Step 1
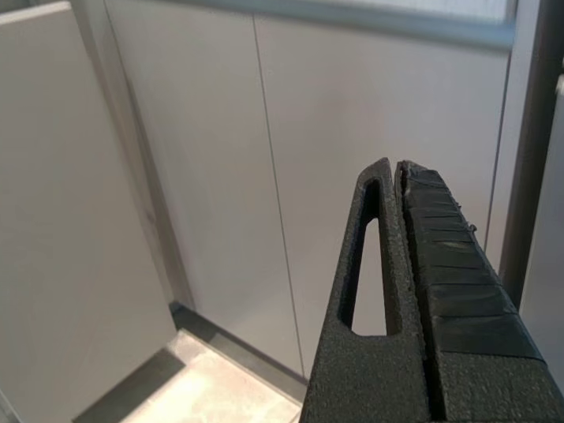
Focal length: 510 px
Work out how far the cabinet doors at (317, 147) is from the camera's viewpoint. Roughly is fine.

63 centimeters

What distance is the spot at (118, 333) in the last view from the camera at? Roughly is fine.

98 centimeters

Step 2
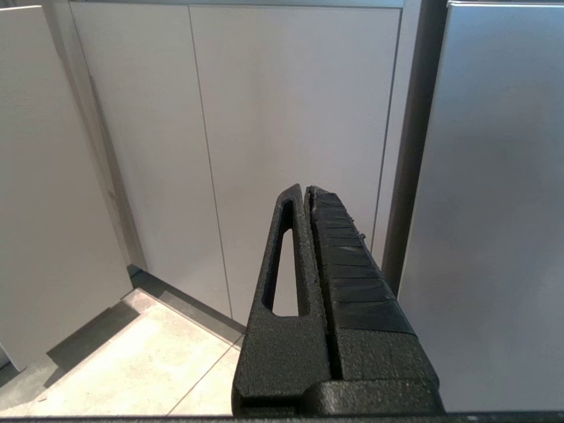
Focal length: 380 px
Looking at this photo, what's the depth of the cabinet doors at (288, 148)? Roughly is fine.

55 centimeters

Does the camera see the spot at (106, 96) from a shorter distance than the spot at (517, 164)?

nope

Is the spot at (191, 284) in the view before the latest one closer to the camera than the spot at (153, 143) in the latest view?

nope

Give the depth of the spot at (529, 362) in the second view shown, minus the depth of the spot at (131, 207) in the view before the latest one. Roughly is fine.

-50 centimeters

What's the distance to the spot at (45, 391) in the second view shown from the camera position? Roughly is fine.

84 centimeters

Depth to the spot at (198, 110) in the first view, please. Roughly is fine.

76 centimeters

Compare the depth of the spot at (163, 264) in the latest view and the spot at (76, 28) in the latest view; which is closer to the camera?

the spot at (76, 28) in the latest view

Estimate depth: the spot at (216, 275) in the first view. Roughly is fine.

98 centimeters

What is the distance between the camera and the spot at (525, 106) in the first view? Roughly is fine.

43 centimeters

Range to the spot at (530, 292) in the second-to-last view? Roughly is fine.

42 centimeters

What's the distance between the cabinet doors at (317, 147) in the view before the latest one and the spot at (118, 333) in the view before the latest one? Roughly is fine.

57 centimeters

